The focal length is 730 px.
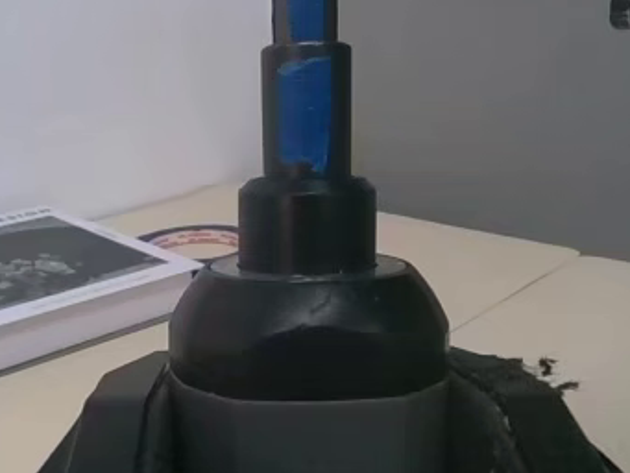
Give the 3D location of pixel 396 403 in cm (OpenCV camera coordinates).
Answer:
(0.9, 1.8, 7.9)

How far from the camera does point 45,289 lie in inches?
19.77

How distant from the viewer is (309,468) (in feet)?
0.251

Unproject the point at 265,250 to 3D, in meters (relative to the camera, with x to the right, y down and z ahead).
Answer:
(-0.005, 0.001, 0.083)

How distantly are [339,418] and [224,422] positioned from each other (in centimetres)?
1.2

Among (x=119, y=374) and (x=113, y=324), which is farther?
(x=113, y=324)

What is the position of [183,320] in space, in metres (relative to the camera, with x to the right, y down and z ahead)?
(-0.015, 0.009, 0.084)

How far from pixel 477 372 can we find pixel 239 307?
28 mm

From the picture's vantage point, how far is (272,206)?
0.269 feet

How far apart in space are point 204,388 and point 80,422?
14 mm

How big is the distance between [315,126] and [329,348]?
0.96 inches

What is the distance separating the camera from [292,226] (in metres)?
0.081

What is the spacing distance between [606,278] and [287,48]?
0.580 metres

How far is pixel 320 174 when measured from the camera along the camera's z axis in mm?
83

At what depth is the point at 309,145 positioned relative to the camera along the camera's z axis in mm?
83

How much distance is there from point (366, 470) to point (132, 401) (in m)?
0.026

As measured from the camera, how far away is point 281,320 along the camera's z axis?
77 millimetres

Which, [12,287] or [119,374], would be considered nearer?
[119,374]

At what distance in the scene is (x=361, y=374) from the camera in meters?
0.077

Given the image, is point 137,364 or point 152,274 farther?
point 152,274

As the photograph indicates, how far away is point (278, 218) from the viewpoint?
0.268 feet
